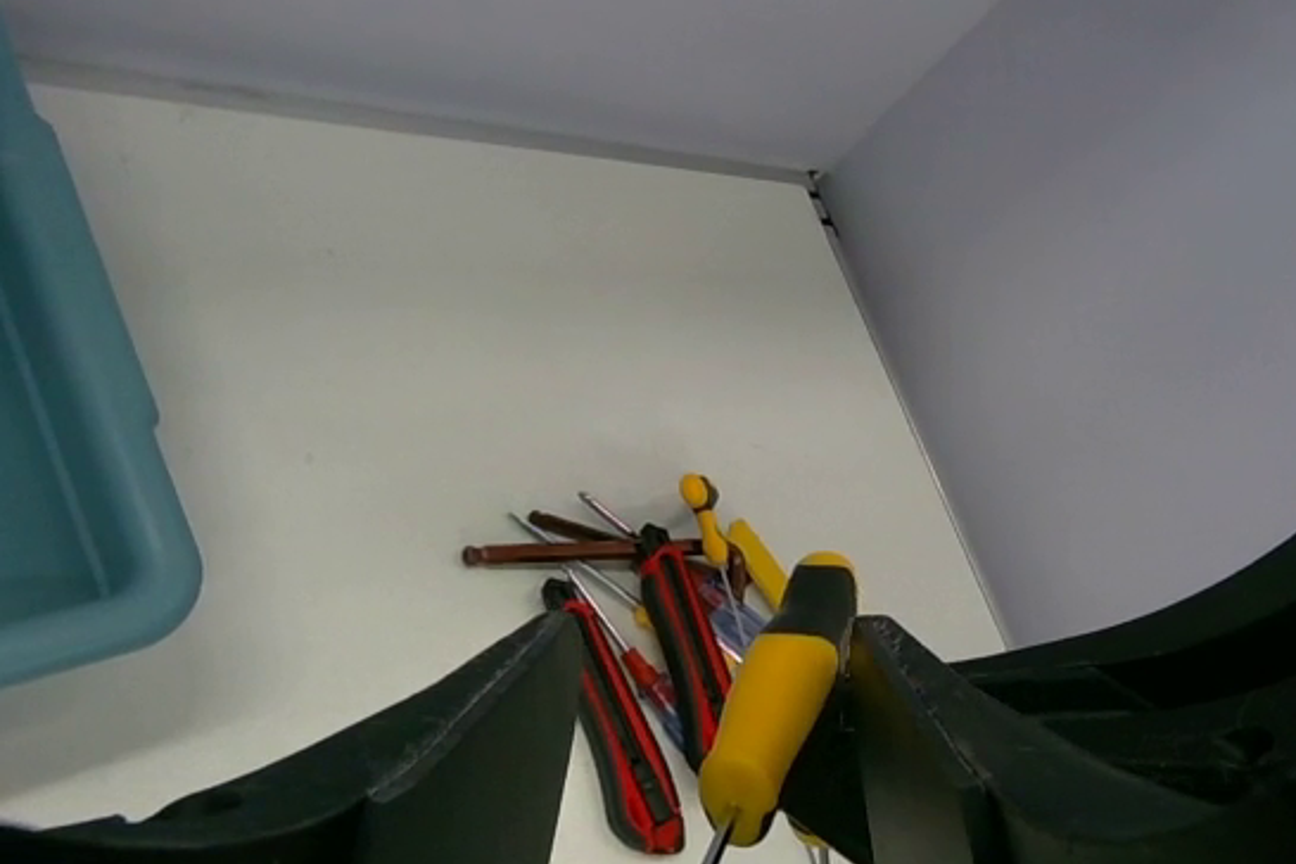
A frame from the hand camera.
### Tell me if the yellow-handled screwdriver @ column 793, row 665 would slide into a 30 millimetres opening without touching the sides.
yes

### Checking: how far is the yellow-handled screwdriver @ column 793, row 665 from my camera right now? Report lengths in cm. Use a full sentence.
From the viewpoint of this photo, the yellow-handled screwdriver @ column 793, row 665 is 15 centimetres away.

